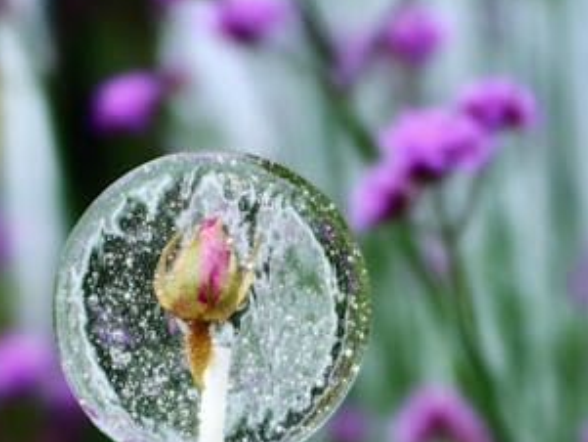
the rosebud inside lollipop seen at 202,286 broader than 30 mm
nope
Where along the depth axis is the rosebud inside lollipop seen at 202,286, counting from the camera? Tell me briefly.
I'd say 382 mm.
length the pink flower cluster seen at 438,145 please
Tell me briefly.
Looks like 49 mm.
